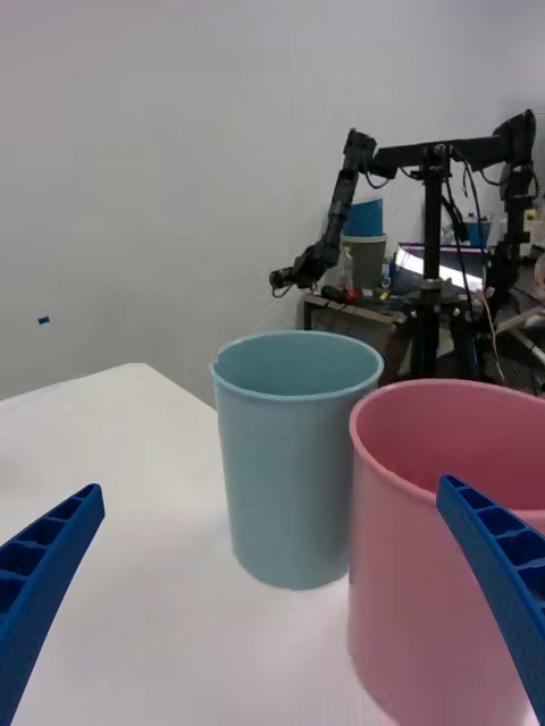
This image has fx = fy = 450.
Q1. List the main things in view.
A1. Pink bin, light blue bin, white table, blue gripper fingers, black robot arms, pale wall

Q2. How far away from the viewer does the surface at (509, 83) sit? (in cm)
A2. 256.4 centimetres.

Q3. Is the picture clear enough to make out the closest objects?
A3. Yes, the scene is evenly lit and the closest objects are easy to make out, though the image looks a little soft.

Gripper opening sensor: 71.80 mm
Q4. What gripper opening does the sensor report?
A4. The sensor reports a gripper opening of 71.80 mm.

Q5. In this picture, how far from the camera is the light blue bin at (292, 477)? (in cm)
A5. Approximately 39.2 centimetres.

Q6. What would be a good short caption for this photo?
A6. Two bins between blue gripper fingers

